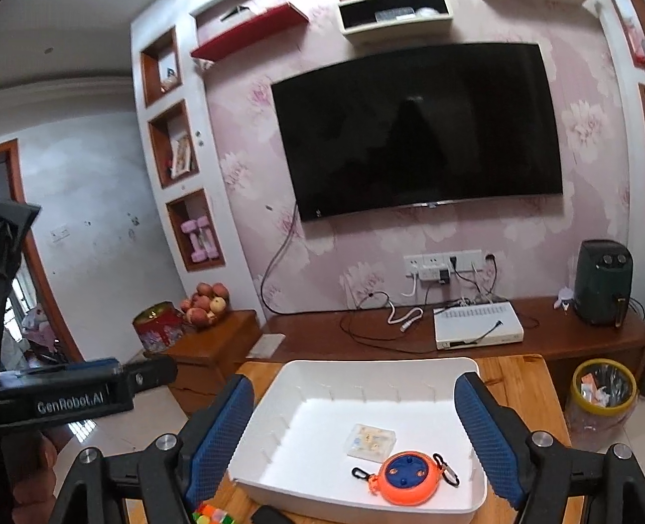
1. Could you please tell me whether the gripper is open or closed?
It is open.
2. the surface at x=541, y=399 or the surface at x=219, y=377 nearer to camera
Pretty sure it's the surface at x=541, y=399.
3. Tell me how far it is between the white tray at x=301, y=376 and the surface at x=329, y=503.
Just about 0.265 meters.
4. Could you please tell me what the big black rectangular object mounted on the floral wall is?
A television
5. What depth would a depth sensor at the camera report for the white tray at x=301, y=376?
The depth is 0.497 meters.
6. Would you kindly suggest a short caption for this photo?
Robot gripper at work in a living room
